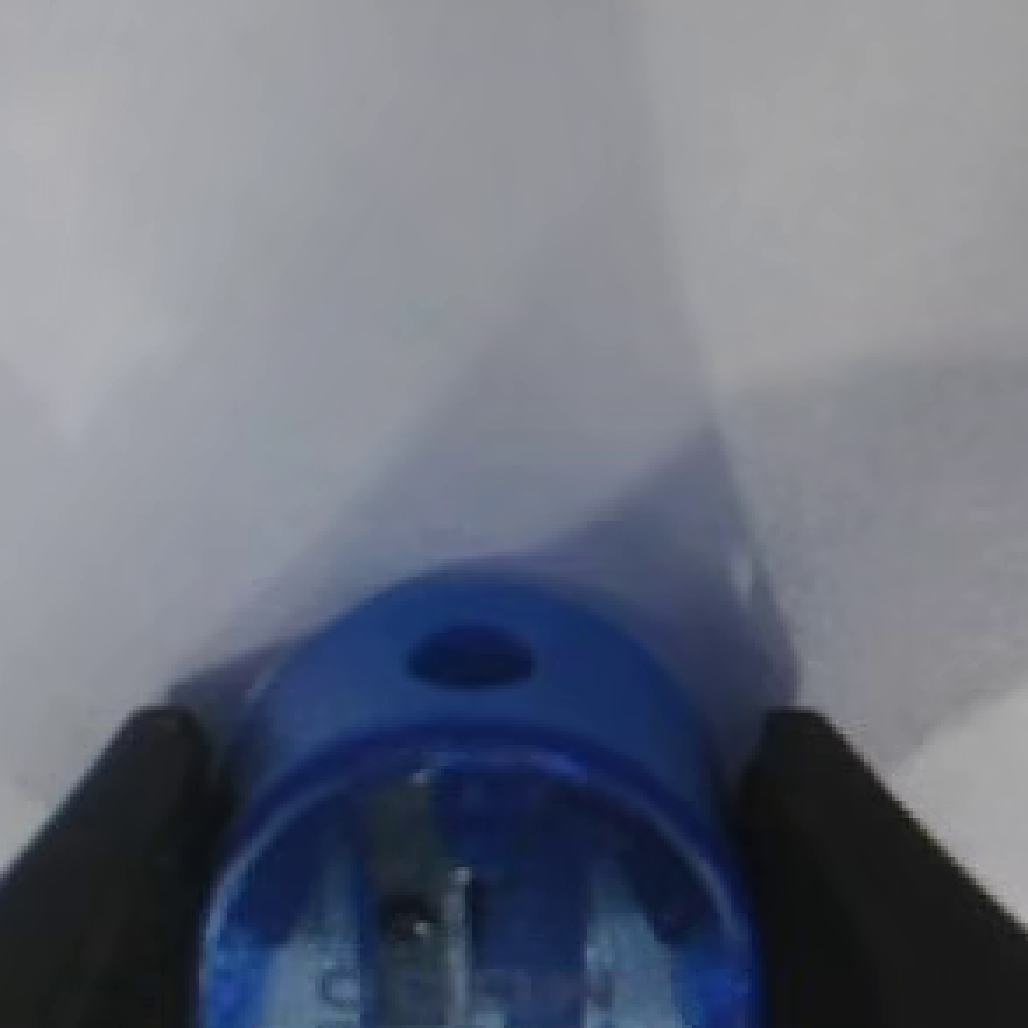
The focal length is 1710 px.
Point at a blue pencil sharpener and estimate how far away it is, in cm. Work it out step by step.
Position in the image: (470, 931)
Edge pixels: (211, 895), (743, 895)
Span in pixels = 743 - 211 = 532 px
True span ≈ 3.2 cm
Distance from the camera = focal length · true span / span in pixels = 1710 · 3.2 / 532 = 10.3 cm
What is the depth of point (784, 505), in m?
0.113
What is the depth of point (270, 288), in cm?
10.7
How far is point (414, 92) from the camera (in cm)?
10.1
